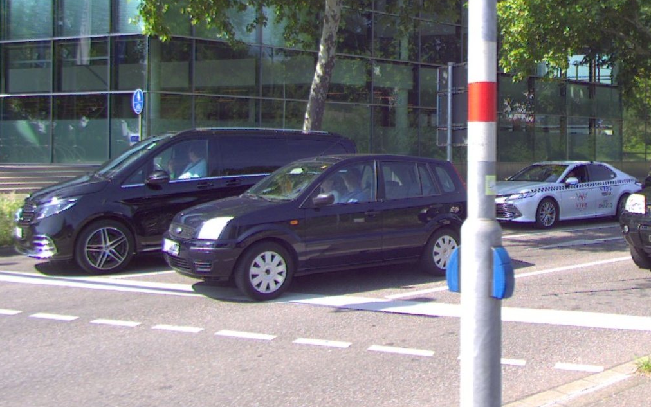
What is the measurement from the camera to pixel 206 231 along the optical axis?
675cm

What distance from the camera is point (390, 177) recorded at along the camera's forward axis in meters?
8.89

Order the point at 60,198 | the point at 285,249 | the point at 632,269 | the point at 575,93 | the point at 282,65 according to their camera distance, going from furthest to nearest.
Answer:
the point at 575,93
the point at 282,65
the point at 60,198
the point at 632,269
the point at 285,249

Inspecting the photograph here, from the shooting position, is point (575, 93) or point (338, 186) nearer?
point (338, 186)

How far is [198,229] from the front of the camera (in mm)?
6949

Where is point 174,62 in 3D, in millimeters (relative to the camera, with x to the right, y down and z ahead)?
(-6658, -6059, 28620)

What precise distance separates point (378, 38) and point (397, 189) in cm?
2841

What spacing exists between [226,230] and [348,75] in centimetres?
2800

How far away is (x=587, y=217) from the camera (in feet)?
44.9

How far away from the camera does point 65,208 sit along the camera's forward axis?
8482 mm

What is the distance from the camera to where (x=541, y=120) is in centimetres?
4613

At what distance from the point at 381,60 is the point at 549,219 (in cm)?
2286

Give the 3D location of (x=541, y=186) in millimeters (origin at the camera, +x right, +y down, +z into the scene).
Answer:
(4668, -332, 13294)

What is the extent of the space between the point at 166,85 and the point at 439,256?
56.0 feet

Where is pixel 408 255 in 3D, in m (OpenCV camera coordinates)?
(1.14, 0.68, 8.71)

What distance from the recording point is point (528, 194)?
43.1 feet

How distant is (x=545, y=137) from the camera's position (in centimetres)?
4616

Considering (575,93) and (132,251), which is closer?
(132,251)

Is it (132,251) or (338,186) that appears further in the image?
(132,251)

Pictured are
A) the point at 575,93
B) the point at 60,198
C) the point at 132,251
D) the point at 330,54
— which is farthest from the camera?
the point at 575,93

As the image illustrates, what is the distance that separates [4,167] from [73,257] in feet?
47.2

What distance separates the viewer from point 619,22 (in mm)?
24783

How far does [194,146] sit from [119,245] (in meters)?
1.70
